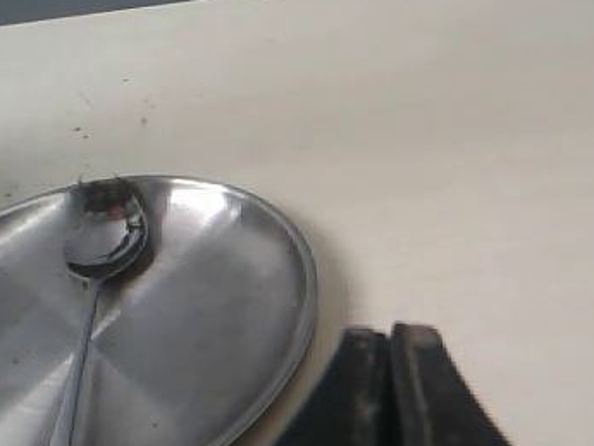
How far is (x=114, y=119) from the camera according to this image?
1.767ft

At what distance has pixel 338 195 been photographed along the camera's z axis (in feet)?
1.470

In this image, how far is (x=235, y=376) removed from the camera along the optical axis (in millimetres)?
354

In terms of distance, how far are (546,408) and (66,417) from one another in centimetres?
18.3

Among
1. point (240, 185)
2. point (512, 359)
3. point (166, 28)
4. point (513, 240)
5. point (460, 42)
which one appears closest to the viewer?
point (512, 359)

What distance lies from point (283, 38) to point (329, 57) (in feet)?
0.159

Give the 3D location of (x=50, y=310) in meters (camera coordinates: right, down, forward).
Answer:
(-0.110, 0.039, 0.404)

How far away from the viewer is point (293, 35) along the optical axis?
600 millimetres

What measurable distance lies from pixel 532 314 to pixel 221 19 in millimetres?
369

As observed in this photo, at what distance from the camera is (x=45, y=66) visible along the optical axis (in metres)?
0.610

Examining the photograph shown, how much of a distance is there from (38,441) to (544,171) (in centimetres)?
26.9

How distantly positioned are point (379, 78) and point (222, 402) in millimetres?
266

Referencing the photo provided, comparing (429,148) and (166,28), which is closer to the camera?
(429,148)

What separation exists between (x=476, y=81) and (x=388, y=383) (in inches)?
17.52

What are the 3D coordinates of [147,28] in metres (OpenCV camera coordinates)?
(-0.110, -0.144, 0.637)

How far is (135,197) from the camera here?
1.448ft

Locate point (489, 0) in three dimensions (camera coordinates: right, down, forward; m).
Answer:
(0.141, -0.163, 0.603)

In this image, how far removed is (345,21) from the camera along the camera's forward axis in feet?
1.992

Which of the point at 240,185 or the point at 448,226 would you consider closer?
the point at 448,226

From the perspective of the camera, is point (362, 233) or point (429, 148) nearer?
point (362, 233)

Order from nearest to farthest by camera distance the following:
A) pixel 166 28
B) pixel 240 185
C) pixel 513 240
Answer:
pixel 513 240 < pixel 240 185 < pixel 166 28

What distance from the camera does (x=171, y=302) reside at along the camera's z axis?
0.397 m

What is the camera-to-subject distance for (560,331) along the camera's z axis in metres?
0.353
